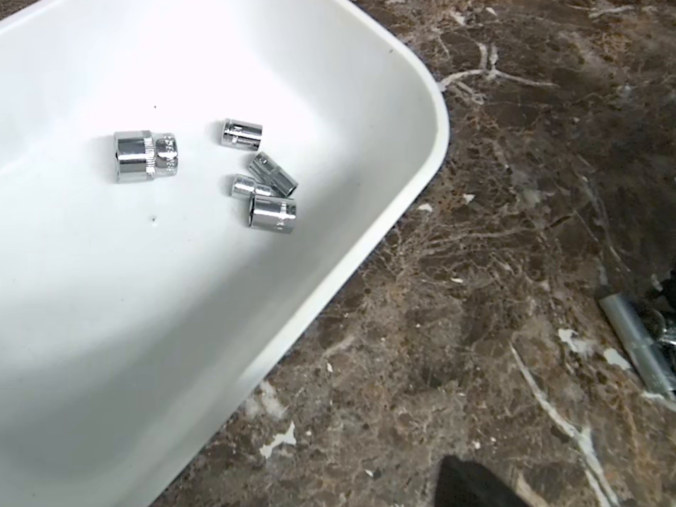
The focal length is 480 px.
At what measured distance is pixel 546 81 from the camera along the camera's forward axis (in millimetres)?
359

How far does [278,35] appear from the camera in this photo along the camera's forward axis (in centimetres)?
24.7

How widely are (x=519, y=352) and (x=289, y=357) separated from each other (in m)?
0.114

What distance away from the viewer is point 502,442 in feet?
0.796

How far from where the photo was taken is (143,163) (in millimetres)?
210

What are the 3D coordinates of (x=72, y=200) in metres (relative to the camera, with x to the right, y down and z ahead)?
(-0.126, -0.023, 0.204)

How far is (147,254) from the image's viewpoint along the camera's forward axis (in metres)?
0.209

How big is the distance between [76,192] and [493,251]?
0.719 feet

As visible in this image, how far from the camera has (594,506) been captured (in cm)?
24.7

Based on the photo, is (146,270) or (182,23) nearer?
(146,270)

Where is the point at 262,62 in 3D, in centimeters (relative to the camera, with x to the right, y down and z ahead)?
(-4.3, -10.1, 26.0)

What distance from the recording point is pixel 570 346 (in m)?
0.276

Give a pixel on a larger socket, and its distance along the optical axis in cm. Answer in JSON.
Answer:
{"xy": [146, 156], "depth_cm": 21.0}

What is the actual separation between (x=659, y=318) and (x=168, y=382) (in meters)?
0.248

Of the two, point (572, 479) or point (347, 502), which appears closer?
point (347, 502)

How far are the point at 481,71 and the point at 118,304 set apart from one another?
27.3 centimetres

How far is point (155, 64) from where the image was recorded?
0.243 metres

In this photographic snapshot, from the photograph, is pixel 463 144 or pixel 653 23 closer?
pixel 463 144
